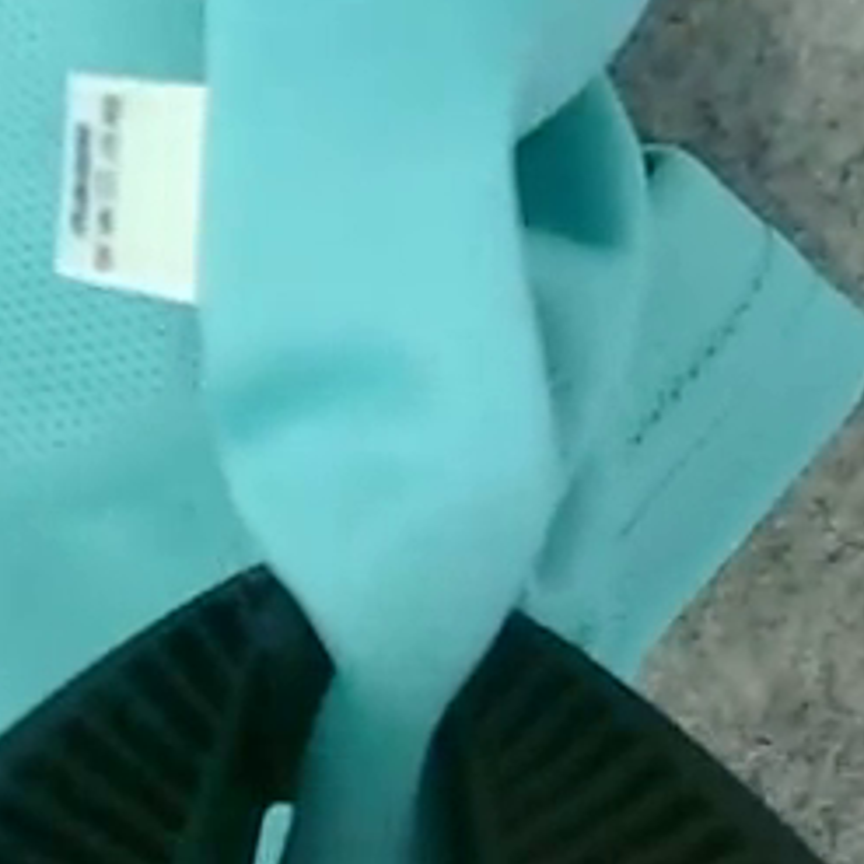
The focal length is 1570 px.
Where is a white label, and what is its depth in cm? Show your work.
Pixel: (134, 187)
Edges: (123, 291), (141, 79)
Size in the image = sqrt((141 - 123)^2 + (291 - 79)^2) = 213 px
True size: about 1.8 cm
Depth = focal length * true size / size in the image = 1570 * 1.8 / 213 = 13.3 cm
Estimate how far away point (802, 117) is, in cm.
15.9
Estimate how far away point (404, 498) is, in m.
0.119
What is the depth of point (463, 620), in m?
0.120
